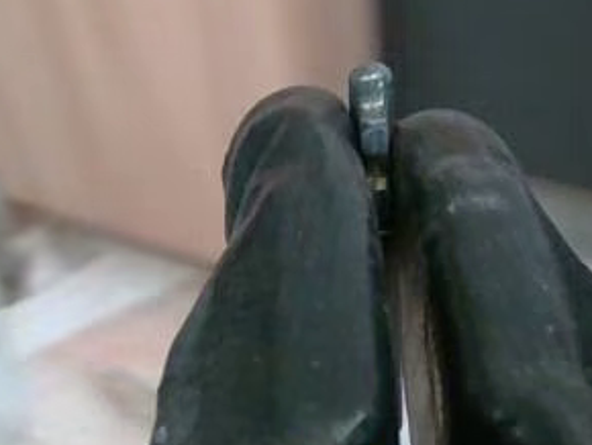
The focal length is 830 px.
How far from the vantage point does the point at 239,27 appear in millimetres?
814

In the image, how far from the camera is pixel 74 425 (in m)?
1.058

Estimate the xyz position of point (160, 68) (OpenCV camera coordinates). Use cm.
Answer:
(-15.4, -17.3, 90.6)

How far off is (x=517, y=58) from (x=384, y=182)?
2.770 feet

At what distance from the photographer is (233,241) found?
0.069 m

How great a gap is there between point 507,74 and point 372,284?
88.3 centimetres

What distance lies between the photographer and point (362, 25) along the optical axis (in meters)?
0.909

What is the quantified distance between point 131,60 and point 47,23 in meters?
0.117

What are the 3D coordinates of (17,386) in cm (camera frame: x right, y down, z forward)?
(-36.3, 21.0, 111.5)

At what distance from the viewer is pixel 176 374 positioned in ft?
0.209

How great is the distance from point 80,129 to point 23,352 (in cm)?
32.4

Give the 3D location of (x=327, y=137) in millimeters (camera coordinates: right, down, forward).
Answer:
(3, -8, 79)

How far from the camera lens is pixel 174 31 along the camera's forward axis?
2.819 feet

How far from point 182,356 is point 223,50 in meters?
0.806

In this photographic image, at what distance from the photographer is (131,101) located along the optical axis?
0.965 meters

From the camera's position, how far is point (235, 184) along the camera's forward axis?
0.282ft

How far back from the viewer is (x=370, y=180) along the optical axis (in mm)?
86
